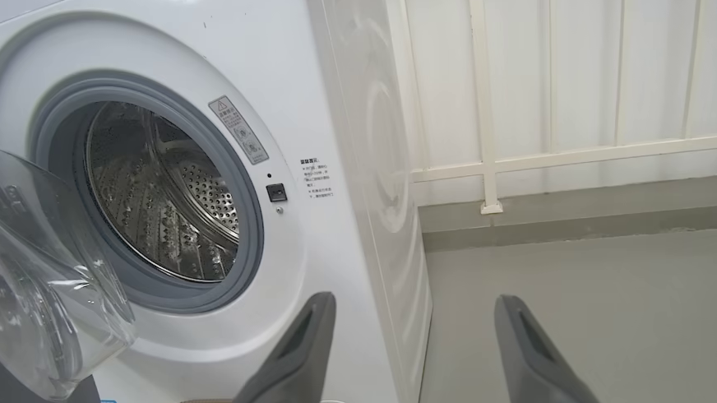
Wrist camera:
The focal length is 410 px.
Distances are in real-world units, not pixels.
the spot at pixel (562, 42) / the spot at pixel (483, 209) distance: 20.1 inches.
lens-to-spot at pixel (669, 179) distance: 46.3 inches.
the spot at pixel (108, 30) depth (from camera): 18.0 inches.
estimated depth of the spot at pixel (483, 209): 49.3 inches.
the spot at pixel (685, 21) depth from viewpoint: 38.3 inches.
